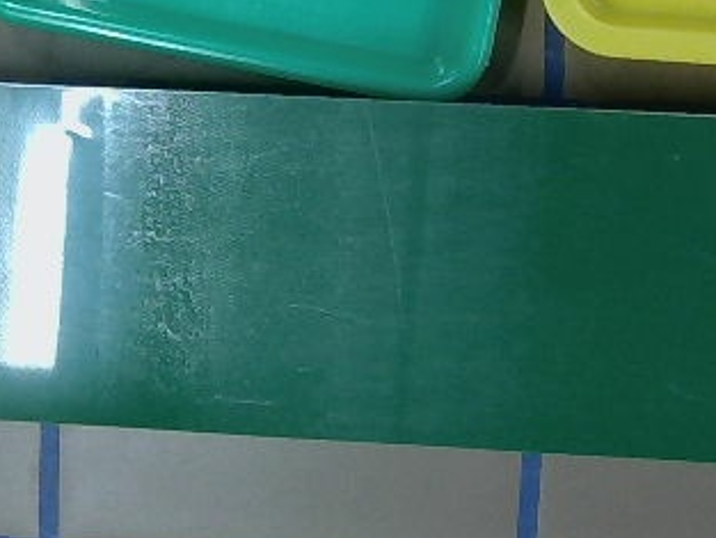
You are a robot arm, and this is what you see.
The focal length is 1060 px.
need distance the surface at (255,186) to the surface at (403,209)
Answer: Close to 65mm.
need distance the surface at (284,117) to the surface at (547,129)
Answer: Close to 112mm.
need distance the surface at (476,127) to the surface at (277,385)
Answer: Close to 141mm.
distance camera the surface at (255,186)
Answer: It's about 461mm away.
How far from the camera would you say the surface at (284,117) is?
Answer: It's roughly 456mm from the lens.
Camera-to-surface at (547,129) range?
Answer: 442mm or so.
